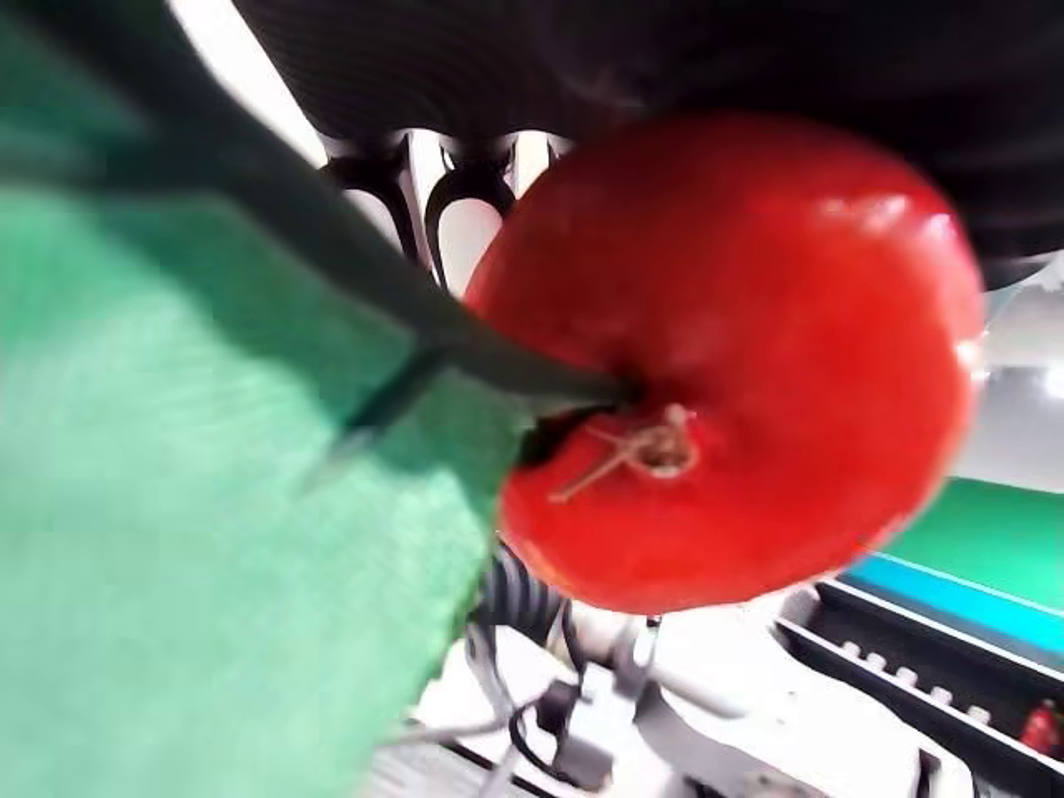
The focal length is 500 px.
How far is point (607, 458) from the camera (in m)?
0.064
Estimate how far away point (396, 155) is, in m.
0.095
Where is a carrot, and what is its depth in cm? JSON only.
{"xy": [748, 333], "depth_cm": 5.7}
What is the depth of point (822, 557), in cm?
6.3
